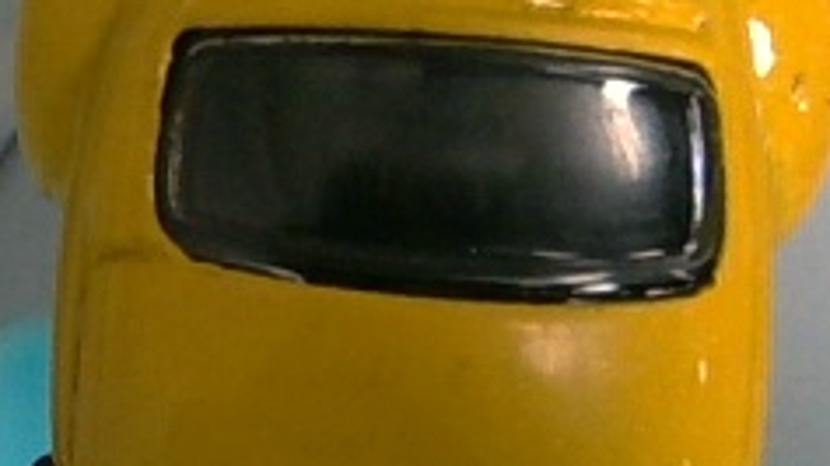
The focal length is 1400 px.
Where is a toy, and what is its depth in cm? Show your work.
Pixel: (436, 366)
Endpoints: (65, 230), (770, 366)
Span in pixels = sqrt((770 - 65)^2 + (366 - 230)^2) = 718 px
Real span: about 3.6 cm
Depth = focal length * real span / span in pixels = 1400 * 3.6 / 718 = 7.0 cm
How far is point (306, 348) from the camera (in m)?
0.07
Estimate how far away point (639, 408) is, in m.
0.07
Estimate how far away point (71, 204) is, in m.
0.07
